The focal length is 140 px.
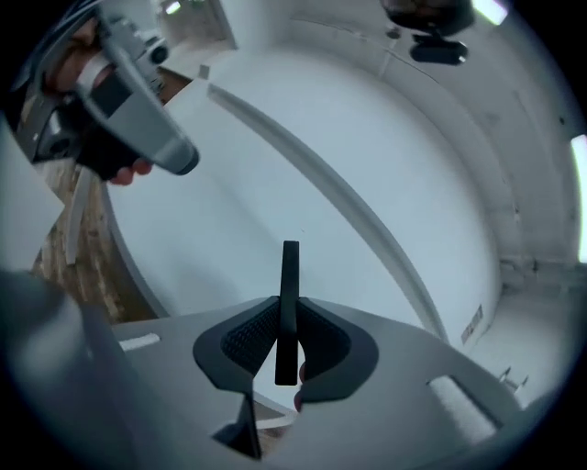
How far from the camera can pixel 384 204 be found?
964 millimetres

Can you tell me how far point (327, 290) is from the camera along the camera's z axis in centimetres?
107.3

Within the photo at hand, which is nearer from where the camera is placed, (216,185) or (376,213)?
(376,213)

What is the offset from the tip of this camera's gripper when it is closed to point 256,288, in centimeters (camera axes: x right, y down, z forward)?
(-26.9, 38.6, 93.3)

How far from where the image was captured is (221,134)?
1.177 metres

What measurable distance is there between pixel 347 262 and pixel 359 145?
1012 mm

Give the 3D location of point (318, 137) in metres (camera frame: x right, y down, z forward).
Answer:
(0.236, -0.825, 1.033)

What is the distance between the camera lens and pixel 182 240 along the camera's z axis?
35.36 inches

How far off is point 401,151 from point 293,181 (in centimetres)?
106.0

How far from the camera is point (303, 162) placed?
1141 mm

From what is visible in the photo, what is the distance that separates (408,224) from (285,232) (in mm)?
1031

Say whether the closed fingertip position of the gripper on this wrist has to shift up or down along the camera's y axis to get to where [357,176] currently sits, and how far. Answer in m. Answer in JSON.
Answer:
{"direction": "up", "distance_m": 0.504}

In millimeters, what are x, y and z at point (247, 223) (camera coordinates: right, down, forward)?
(-368, -84, 1126)

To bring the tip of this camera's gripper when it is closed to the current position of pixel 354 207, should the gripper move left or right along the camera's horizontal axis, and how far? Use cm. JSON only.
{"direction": "right", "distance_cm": 54.3}

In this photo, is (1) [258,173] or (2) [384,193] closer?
(2) [384,193]

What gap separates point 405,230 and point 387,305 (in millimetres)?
677

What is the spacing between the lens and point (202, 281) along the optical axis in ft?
3.169

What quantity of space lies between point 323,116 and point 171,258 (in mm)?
1781

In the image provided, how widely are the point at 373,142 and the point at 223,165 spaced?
4.570 feet

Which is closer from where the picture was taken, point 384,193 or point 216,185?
point 384,193

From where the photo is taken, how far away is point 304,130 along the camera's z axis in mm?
1046

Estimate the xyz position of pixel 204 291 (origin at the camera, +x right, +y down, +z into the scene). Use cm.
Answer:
(-69.9, 46.6, 95.9)

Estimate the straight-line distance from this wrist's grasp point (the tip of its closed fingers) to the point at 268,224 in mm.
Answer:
1046

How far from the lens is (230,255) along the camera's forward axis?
1.037 metres

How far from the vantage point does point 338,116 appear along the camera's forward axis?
102.8 cm
